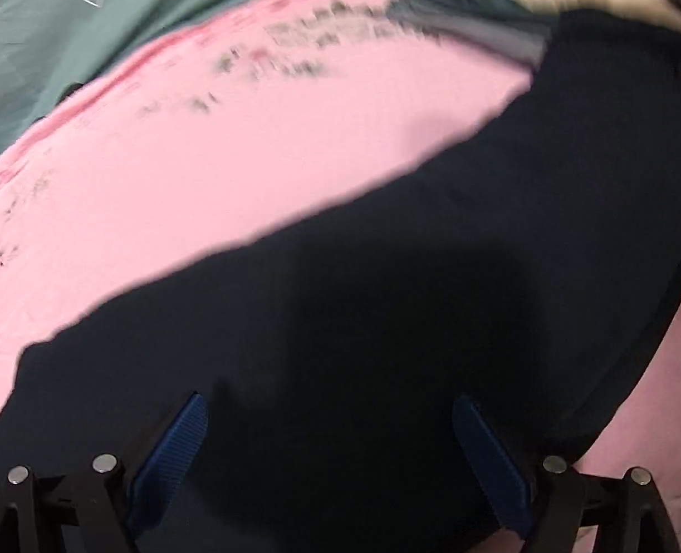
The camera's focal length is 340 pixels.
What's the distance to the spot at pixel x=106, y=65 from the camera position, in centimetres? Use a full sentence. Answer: Along the camera's viewing axis, the spot at pixel x=106, y=65 is 36.4 centimetres out.
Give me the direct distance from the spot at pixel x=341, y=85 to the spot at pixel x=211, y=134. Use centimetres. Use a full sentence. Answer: The spot at pixel x=211, y=134 lies at a distance from the spot at pixel x=341, y=85 of about 11.8 centimetres.
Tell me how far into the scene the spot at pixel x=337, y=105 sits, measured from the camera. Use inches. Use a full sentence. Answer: The spot at pixel x=337, y=105 has a depth from the camera of 9.9 inches.
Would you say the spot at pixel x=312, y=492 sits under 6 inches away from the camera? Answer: yes
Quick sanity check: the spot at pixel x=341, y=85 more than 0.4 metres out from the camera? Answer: no
